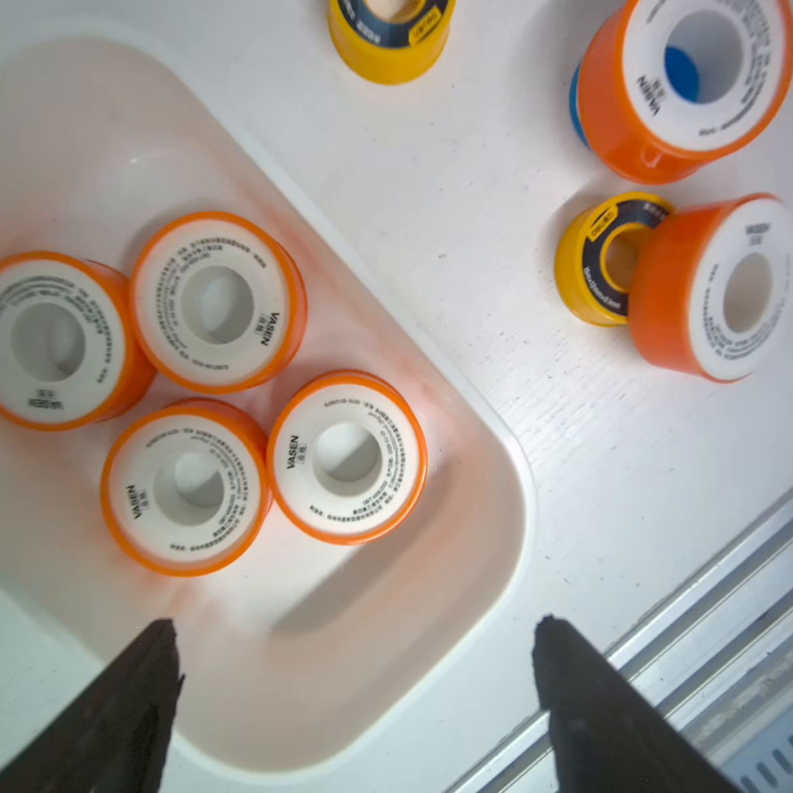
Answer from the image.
Would a sideways shift to the camera's right take the gripper toward or away from the orange-and-blue spool? -> toward
If the yellow-and-black roll were pushed directly away from the centre of the photo, which way would it move in the image, right or left? -> right
Which side of centre, right or left, is the only one the yellow-and-black roll is present in? -> right
If the right half of the photo were blacked out, could you still see the part of the storage box @ (x=32, y=124)? -> yes
